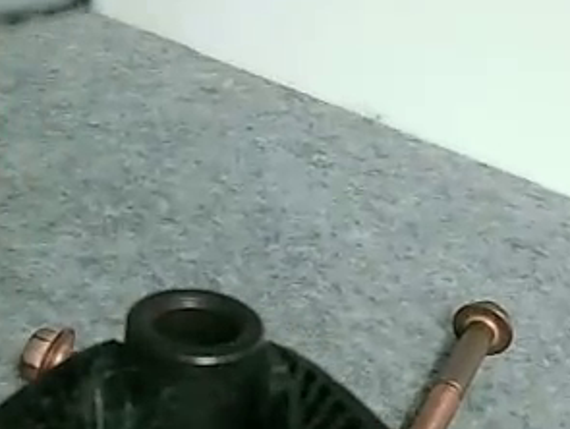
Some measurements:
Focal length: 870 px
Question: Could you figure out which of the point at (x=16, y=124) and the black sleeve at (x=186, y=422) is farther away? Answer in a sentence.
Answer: Of the point at (x=16, y=124) and the black sleeve at (x=186, y=422), the camera is farther from the point at (x=16, y=124).

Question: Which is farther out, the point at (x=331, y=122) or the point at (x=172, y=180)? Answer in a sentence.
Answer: As for the point at (x=331, y=122) and the point at (x=172, y=180), the farther away is the point at (x=331, y=122).

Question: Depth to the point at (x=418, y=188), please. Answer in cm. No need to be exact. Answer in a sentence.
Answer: The estimated depth of the point at (x=418, y=188) from the camera is 40cm.

